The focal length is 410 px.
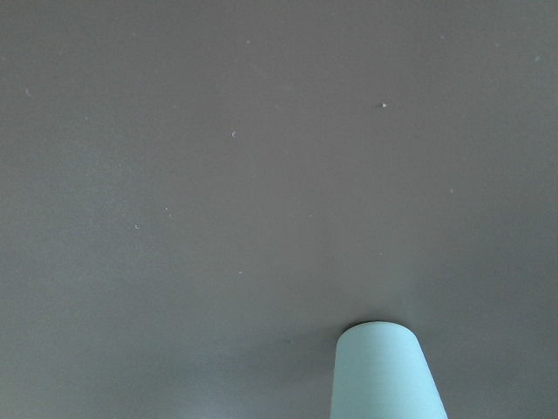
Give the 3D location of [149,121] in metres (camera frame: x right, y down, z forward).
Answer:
(-0.061, -0.042, 0.191)

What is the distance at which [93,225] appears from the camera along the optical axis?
0.237 metres

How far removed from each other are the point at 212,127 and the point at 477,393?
0.315 m

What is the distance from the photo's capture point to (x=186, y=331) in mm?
304

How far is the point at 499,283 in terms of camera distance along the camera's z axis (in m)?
0.251

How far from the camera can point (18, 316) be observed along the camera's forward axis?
0.303 metres

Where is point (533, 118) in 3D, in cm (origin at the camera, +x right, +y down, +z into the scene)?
(11.3, -4.2, 18.0)

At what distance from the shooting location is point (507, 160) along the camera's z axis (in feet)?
0.638

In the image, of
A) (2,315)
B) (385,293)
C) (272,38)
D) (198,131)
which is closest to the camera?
(272,38)

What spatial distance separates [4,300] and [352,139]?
272 mm

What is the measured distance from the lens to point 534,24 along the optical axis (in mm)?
155

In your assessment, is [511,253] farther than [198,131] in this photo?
Yes

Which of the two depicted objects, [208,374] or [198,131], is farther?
[208,374]

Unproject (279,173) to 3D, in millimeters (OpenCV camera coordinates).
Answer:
(0, -20, 206)

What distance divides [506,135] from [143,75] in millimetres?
165

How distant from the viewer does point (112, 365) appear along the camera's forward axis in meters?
0.343

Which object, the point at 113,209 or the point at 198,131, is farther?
the point at 113,209

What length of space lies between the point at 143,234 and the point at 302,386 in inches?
7.97

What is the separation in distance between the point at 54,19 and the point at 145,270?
0.151 metres

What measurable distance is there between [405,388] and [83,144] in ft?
0.733

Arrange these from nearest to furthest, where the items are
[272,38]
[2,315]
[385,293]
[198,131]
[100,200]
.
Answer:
[272,38] → [198,131] → [100,200] → [385,293] → [2,315]

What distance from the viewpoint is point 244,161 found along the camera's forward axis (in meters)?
0.203

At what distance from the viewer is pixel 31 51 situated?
0.566ft
